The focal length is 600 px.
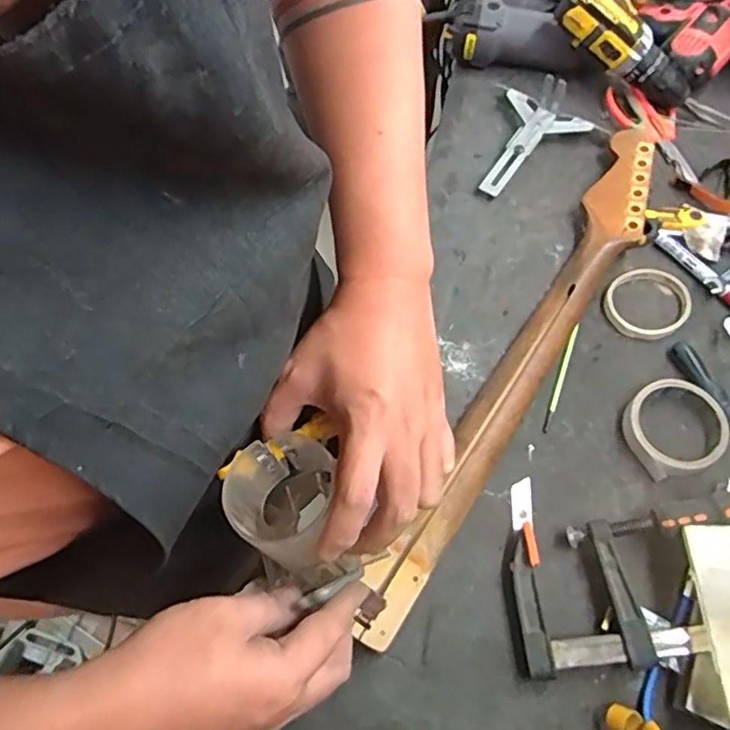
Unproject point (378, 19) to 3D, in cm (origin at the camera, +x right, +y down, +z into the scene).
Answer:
(0.8, -20.3, 35.3)

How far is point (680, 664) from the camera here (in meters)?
0.49

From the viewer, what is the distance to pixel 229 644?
1.018ft

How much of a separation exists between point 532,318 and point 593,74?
39.2 centimetres

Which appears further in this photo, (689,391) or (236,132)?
(689,391)

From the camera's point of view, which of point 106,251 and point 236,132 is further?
point 106,251

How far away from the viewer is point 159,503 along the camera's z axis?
0.785ft

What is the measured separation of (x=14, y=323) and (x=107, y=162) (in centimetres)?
6.0

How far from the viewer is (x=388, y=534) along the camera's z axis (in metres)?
0.36

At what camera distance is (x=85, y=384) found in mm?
214

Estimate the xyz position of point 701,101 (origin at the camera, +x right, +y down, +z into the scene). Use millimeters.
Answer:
(432, -340, 771)

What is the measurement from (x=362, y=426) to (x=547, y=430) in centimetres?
31.1

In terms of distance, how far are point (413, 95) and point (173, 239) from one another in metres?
0.21

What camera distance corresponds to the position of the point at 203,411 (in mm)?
269

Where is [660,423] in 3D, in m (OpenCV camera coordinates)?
(0.291, 0.058, 0.590)

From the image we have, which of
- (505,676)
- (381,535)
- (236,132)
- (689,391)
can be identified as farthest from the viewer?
(689,391)

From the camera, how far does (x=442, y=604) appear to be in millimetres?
534

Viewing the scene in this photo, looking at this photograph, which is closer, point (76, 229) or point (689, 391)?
point (76, 229)

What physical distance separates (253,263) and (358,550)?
7.80 inches

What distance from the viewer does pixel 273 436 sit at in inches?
14.98

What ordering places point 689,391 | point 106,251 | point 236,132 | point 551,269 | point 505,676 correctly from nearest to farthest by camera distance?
point 236,132 → point 106,251 → point 505,676 → point 689,391 → point 551,269

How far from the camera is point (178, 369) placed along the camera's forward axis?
9.99 inches

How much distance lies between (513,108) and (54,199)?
27.55 inches
